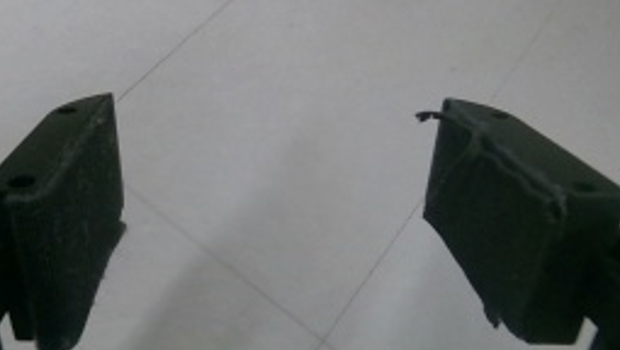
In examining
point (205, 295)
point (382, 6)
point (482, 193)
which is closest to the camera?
point (482, 193)

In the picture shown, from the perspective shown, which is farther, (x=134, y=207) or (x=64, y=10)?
(x=64, y=10)

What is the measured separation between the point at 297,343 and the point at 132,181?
0.065 m

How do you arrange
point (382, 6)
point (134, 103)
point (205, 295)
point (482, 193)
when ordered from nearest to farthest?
1. point (482, 193)
2. point (205, 295)
3. point (134, 103)
4. point (382, 6)

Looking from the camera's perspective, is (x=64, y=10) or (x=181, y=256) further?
(x=64, y=10)

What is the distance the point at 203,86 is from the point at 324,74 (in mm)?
39

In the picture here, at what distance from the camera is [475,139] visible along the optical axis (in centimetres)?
9.8

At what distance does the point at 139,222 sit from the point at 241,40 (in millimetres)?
72

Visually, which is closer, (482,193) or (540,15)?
(482,193)

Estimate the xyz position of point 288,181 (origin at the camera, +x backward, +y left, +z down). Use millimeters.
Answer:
(-155, 7, 2)

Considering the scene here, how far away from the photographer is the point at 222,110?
0.163 metres

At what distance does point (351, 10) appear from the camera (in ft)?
0.615

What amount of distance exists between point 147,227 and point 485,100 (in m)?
0.112

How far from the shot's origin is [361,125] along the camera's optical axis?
0.166 meters

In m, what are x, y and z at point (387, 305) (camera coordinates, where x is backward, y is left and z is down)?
(-0.142, -0.020, 0.034)

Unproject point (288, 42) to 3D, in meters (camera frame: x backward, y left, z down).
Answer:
(-0.178, 0.008, -0.044)

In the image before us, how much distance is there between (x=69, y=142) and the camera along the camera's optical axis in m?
0.083

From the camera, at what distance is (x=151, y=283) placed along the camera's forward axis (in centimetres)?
13.5

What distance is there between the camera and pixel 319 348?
0.438ft

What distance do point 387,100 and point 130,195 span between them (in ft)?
0.278

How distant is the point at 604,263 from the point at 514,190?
0.63 inches

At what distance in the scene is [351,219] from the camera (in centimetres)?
15.2

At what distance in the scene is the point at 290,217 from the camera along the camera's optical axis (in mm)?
149
